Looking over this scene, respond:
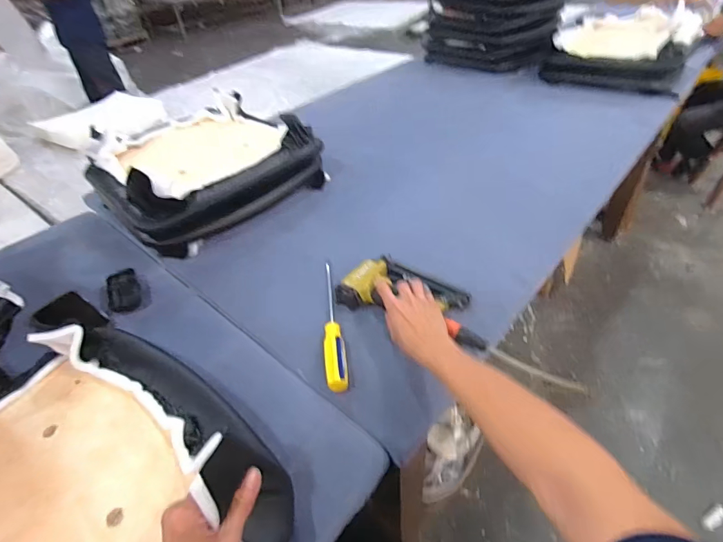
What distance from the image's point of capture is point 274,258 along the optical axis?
2.874 ft

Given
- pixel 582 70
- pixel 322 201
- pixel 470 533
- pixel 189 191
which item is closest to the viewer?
pixel 189 191

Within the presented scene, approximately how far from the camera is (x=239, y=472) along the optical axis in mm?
408

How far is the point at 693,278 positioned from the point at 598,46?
124.9 cm

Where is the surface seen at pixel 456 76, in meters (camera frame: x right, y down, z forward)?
(0.413, -0.847, 1.718)

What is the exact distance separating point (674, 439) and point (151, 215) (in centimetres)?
162.5

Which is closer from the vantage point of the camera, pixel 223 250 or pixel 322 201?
pixel 223 250

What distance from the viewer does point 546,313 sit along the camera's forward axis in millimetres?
1767

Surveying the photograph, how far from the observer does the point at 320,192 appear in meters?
1.022

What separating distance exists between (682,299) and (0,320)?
2194 mm

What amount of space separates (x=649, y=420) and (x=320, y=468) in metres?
1.306

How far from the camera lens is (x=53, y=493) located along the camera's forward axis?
1.547 feet

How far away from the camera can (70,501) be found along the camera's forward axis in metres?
0.455

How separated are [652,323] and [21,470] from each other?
6.362 ft

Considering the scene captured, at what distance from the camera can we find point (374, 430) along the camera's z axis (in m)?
0.538

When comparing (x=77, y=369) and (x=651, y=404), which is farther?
(x=651, y=404)

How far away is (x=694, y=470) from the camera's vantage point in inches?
47.18

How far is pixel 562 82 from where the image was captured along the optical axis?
5.103ft

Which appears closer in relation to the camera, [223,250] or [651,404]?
[223,250]

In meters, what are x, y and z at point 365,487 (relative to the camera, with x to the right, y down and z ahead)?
(0.004, 0.269, 0.491)

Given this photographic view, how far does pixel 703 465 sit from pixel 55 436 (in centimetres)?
163.9

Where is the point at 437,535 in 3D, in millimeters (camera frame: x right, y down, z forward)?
(211, 738, 1103)

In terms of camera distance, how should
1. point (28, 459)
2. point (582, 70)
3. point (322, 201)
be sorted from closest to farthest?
1. point (28, 459)
2. point (322, 201)
3. point (582, 70)
